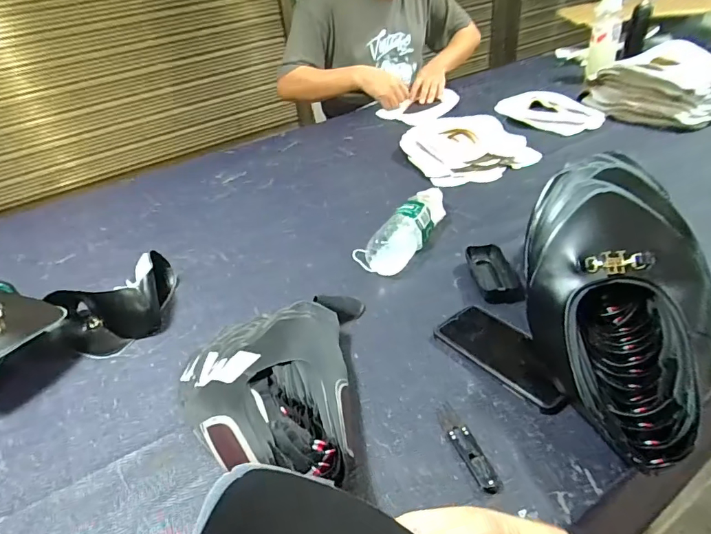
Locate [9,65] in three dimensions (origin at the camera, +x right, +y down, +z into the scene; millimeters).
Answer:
(-1329, -773, 1795)

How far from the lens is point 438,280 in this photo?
675 millimetres

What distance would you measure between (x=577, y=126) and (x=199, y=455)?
102.4cm

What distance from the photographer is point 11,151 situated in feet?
6.135

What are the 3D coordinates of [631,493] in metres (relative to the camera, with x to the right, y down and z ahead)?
(0.387, 0.316, 0.654)

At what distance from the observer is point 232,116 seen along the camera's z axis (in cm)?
214.1

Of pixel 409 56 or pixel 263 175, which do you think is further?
pixel 409 56

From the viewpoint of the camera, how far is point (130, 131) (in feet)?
6.536

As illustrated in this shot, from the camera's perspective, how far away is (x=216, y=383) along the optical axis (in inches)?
18.93

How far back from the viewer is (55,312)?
0.584m

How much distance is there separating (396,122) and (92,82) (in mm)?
1478

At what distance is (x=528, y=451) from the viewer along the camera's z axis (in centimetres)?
44.4

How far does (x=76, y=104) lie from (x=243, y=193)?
4.606 feet

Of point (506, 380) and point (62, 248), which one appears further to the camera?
point (62, 248)

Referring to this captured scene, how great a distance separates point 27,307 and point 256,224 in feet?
1.251

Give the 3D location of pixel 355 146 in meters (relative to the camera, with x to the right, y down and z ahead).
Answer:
(0.001, -0.279, 1.086)

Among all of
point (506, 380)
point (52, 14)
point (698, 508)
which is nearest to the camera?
point (506, 380)

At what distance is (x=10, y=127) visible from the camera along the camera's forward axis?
6.062 feet

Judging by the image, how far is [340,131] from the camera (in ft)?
3.954

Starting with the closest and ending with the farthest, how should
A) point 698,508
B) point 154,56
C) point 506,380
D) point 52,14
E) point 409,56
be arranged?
1. point 506,380
2. point 698,508
3. point 409,56
4. point 52,14
5. point 154,56

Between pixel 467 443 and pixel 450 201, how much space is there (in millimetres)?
509

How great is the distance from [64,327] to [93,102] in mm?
1635

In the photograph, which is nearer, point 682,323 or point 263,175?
point 682,323
